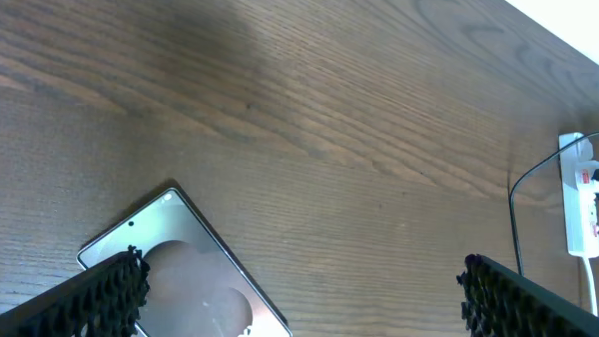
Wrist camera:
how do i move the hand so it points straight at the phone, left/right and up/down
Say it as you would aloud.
Three inches to the left, then five inches down
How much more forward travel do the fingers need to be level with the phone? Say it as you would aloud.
Four inches
